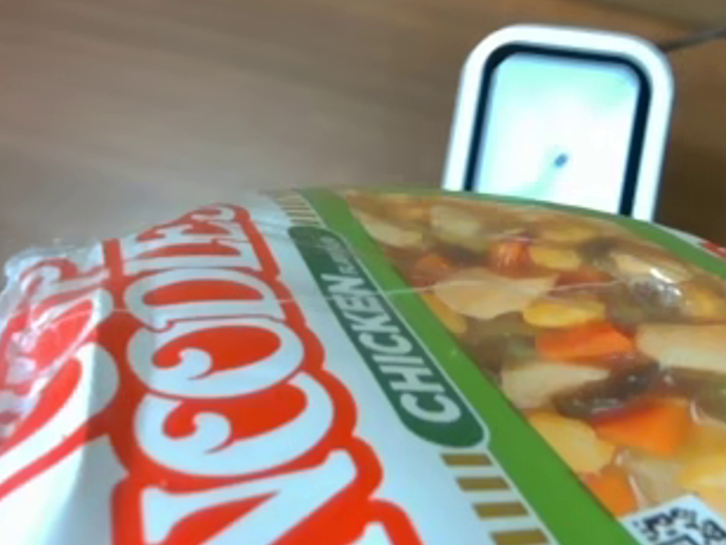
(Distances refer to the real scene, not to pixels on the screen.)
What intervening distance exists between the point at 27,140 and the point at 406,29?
0.24 metres

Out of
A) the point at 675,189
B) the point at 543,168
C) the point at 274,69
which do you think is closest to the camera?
the point at 543,168

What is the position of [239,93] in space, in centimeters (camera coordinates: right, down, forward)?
(-7.2, -10.7, 46.1)

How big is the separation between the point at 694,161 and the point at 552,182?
11.3 centimetres

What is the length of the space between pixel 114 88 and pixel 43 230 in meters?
0.10

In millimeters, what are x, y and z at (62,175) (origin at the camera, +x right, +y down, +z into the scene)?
(-176, -58, 472)

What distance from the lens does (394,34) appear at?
44.8 cm

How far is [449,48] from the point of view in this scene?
43.6 centimetres

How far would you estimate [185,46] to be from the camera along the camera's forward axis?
482mm

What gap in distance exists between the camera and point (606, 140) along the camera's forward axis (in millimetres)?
311

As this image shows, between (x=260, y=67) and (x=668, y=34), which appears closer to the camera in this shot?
(x=668, y=34)

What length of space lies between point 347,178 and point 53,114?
0.649ft

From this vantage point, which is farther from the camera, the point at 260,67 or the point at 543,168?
the point at 260,67

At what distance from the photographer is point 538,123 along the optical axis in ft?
1.05

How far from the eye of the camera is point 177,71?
0.48 meters

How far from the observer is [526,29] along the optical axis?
323mm

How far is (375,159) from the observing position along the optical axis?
0.42 meters

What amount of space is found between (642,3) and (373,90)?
159 millimetres

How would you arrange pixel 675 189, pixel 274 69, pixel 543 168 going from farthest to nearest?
pixel 274 69, pixel 675 189, pixel 543 168

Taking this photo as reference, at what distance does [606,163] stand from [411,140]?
13.9cm

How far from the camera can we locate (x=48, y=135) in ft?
1.59

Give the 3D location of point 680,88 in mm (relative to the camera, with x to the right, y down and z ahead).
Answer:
(172, -100, 393)
